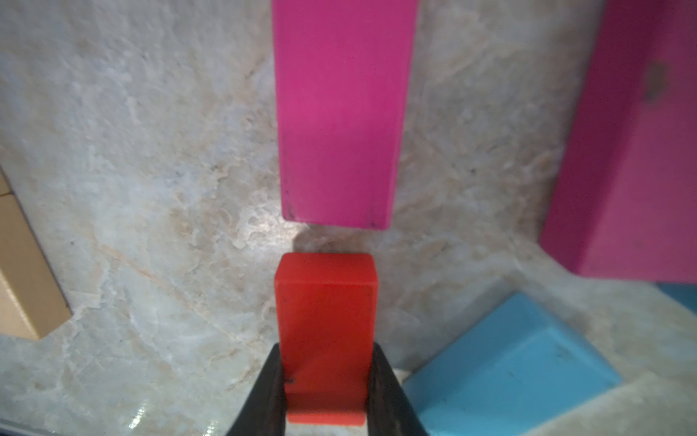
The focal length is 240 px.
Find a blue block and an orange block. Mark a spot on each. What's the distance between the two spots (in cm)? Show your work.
Blue block: pixel (521, 368), depth ≈ 7.1 cm
Orange block: pixel (325, 285), depth ≈ 6.9 cm
Gap across the image ≈ 6.1 cm
Depth gap = 7.1 − 6.9 = 0.2 cm
Distance = √(gap across the image² + depth gap²) = √(6.1² + 0.2²) = 6.1 cm
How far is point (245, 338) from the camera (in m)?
0.106
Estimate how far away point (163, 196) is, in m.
0.087
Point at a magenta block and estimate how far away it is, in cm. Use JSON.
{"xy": [620, 226], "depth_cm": 5.2}
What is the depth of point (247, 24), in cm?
6.4
